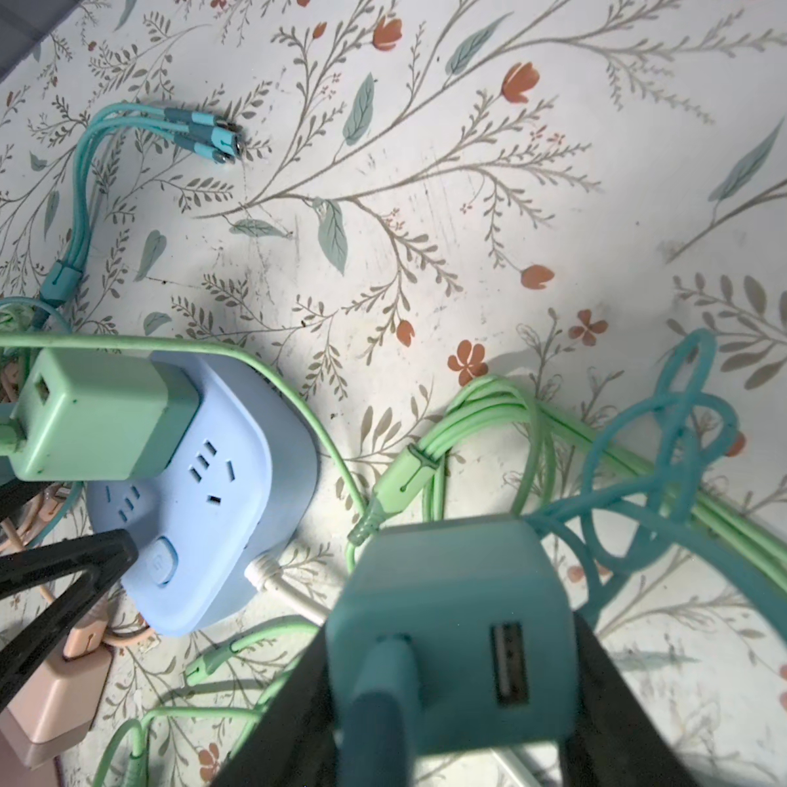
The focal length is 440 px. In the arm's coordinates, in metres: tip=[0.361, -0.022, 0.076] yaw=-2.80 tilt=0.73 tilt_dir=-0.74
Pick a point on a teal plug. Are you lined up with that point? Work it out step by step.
Teal plug: pixel (450, 627)
Going straight down, the gripper lands at: (525, 566)
Gap right in the picture ≈ 0.010 m (as if seen from straight overhead; perspective puts the point's pixel left of the landing spot)
Gap up in the picture ≈ 0.010 m (as if seen from straight overhead; perspective puts the point's pixel below the landing spot)
Picture right, in the arm's axes = (cos(yaw), sin(yaw)) = (cos(-2.80), sin(-2.80)) = (-0.942, -0.335)
Picture up, in the arm's axes = (-sin(yaw), cos(yaw)) = (0.335, -0.942)
Move = gap right · picture right + gap up · picture up = 0.010 · (-0.942, -0.335) + 0.010 · (0.335, -0.942) = (-0.006, -0.013) m
Goal = tip + move = (0.361, -0.022) + (-0.006, -0.013) = (0.355, -0.035) m
Distance to move = √((-0.006)² + (-0.013)²) = 0.014 m
Lined up (within 0.02 m)? 0.014 < 0.02, so yes
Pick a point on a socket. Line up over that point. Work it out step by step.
Socket: pixel (219, 504)
Going straight down, the gripper lands at: (525, 566)
Gap right in the picture ≈ -0.114 m
Gap up in the picture ≈ 0.019 m
Picture right, in the arm's axes = (cos(yaw), sin(yaw)) = (cos(-2.80), sin(-2.80)) = (-0.942, -0.335)
Picture up, in the arm's axes = (-sin(yaw), cos(yaw)) = (0.335, -0.942)
Move = gap right · picture right + gap up · picture up = -0.114 · (-0.942, -0.335) + 0.019 · (0.335, -0.942) = (0.114, 0.020) m
Goal = tip + move = (0.361, -0.022) + (0.114, 0.020) = (0.475, -0.002) m
Distance to move = √(0.114² + 0.020²) = 0.116 m
Lined up before moving (within 0.02 m)? 0.116 ≥ 0.02, so no
